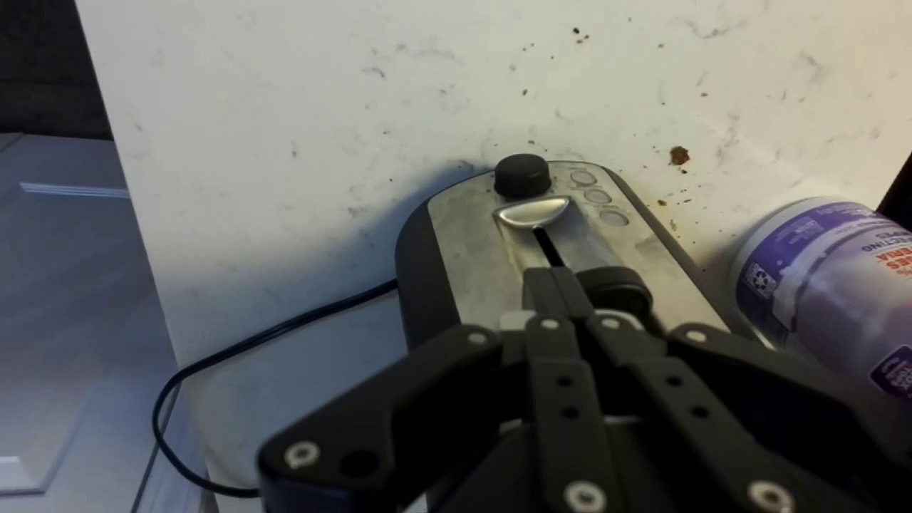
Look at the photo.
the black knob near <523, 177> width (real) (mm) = 28
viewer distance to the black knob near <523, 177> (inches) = 10.1
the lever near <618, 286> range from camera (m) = 0.203
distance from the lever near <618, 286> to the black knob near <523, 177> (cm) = 7.9
